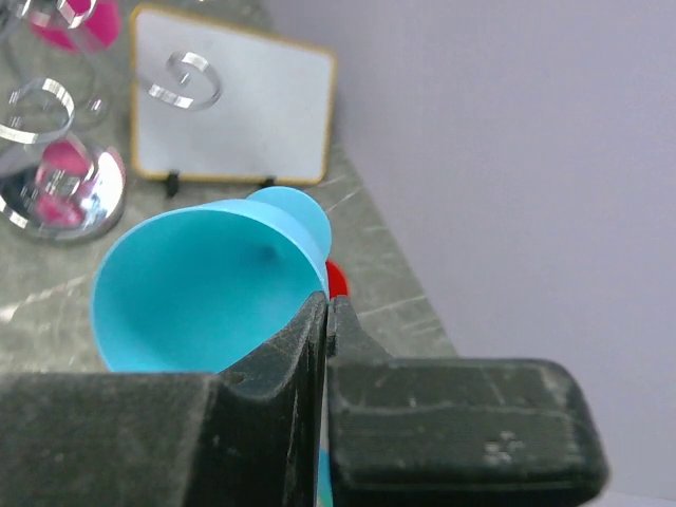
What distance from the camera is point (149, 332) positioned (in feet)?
0.533

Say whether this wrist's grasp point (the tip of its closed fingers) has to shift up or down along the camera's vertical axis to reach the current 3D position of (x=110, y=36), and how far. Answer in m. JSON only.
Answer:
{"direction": "up", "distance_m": 0.234}

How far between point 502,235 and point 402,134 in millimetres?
231

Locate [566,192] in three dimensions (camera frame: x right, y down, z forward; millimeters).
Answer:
(285, -75, 534)

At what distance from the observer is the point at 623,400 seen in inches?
22.63

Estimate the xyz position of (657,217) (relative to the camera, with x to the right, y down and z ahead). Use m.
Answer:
(0.355, -0.038, 0.467)

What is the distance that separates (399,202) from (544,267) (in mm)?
272

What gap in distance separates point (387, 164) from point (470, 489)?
73.9 centimetres

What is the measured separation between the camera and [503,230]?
623 mm

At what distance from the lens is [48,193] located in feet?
1.611

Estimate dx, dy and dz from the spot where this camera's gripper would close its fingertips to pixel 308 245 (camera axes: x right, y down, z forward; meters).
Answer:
(-0.011, -0.019, 0.011)

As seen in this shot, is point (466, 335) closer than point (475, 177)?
No

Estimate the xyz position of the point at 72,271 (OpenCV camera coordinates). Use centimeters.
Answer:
(-33.3, 2.6, 50.0)

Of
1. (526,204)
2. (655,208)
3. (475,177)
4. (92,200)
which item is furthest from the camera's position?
(475,177)

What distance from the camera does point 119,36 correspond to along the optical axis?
2.043 ft

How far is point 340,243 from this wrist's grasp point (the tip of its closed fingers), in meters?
0.575

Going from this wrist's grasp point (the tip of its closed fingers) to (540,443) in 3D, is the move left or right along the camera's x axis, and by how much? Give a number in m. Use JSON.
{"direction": "right", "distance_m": 0.018}

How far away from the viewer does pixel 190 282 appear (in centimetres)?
17.4

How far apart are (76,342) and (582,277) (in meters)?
0.644

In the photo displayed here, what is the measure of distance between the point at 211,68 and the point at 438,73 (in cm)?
32.2

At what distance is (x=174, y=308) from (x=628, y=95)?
1.666 feet

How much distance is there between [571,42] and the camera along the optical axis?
46.8 centimetres

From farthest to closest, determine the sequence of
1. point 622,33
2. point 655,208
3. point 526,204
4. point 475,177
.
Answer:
point 475,177, point 526,204, point 655,208, point 622,33

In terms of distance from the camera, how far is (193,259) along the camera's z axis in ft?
0.564

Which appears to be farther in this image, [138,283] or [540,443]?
[138,283]

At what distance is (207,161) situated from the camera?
0.596 m

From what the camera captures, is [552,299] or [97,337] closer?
[97,337]
